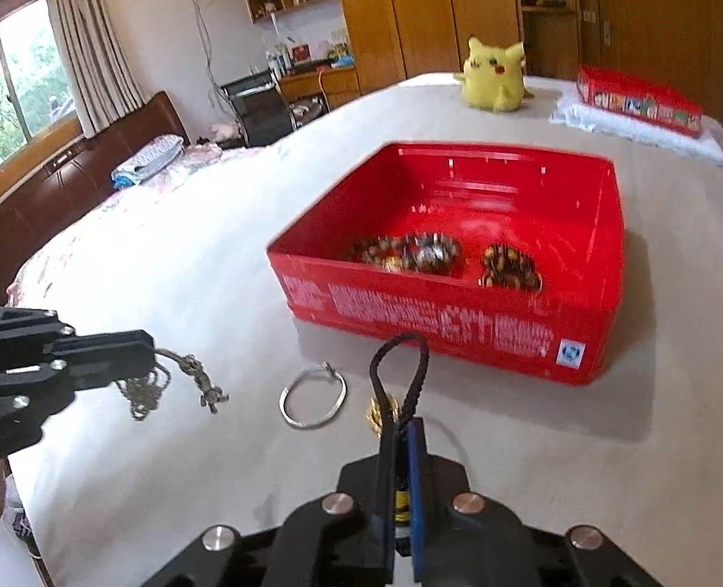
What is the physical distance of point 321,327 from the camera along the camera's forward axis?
30.3 centimetres

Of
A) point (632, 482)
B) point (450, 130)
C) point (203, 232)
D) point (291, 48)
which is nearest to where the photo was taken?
point (632, 482)

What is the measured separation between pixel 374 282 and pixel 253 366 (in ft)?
0.402

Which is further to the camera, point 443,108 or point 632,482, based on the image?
point 443,108

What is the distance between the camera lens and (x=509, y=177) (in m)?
0.368

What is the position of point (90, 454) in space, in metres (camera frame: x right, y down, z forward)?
(-0.248, 0.132, 0.253)

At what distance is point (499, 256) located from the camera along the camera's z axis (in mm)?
293

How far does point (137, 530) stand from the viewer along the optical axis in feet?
0.637

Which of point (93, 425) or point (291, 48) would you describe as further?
point (291, 48)

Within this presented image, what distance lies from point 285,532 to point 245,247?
1.325ft

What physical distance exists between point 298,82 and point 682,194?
2727 millimetres

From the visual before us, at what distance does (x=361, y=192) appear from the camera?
0.381 meters

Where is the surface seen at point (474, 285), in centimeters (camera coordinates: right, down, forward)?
(6.2, -0.5, 20.2)

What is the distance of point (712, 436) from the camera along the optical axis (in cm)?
14.7

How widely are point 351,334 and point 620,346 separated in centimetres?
20.0

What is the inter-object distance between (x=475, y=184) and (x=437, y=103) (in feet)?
1.611

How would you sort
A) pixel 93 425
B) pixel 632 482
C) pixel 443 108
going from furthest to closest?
1. pixel 443 108
2. pixel 93 425
3. pixel 632 482

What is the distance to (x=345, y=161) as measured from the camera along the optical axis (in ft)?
1.882

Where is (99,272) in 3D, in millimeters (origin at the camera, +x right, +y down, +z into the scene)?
(-448, -49, 536)

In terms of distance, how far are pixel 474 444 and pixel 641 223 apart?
1.012 ft

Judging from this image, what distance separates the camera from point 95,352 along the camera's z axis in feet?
0.461

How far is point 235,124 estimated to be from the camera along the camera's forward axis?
256.4 cm

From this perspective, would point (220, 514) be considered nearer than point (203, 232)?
Yes
